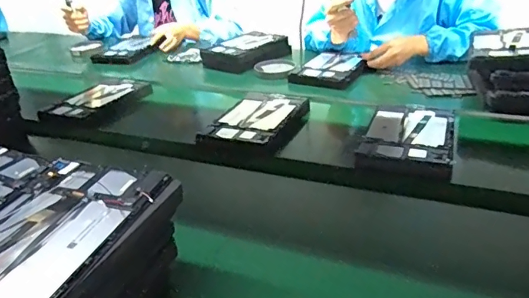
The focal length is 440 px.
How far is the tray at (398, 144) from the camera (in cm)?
83.6
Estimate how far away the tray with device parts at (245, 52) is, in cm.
137.4
